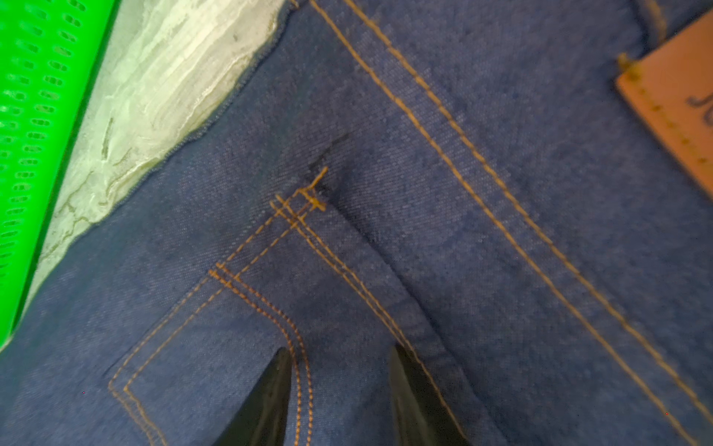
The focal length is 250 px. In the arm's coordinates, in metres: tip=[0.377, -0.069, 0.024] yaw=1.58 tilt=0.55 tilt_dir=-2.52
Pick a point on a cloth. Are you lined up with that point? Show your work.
Cloth: at (498, 234)
Spot straight below the gripper: (342, 351)
Offset right in the image ≈ 0.055 m
Offset up in the image ≈ 0.045 m
Image right, in the arm's axes = (cos(yaw), sin(yaw)) = (cos(1.58), sin(1.58)) = (-0.009, 1.000)
Image up, in the arm's axes = (-sin(yaw), cos(yaw)) = (-1.000, -0.009)
Move = offset right × image right + offset up × image up = 0.055 × (-0.009, 1.000) + 0.045 × (-1.000, -0.009) = (-0.045, 0.055) m
New position = tip + move = (0.377, -0.069) + (-0.045, 0.055) = (0.332, -0.014) m
Distance to move = √((-0.045)² + 0.055²) = 0.071 m
Lined up (within 0.02 m)? 0.071 ≥ 0.02, so no
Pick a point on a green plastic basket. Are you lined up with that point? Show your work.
Green plastic basket: at (53, 33)
Spot straight below the gripper: (342, 351)
Offset right in the image ≈ -0.133 m
Offset up in the image ≈ 0.132 m
Image right, in the arm's axes = (cos(yaw), sin(yaw)) = (cos(1.58), sin(1.58)) = (-0.009, 1.000)
Image up, in the arm's axes = (-sin(yaw), cos(yaw)) = (-1.000, -0.009)
Move = offset right × image right + offset up × image up = -0.133 × (-0.009, 1.000) + 0.132 × (-1.000, -0.009) = (-0.131, -0.134) m
New position = tip + move = (0.377, -0.069) + (-0.131, -0.134) = (0.246, -0.203) m
Distance to move = √((-0.131)² + (-0.134)²) = 0.187 m
Lined up (within 0.02 m)? 0.187 ≥ 0.02, so no
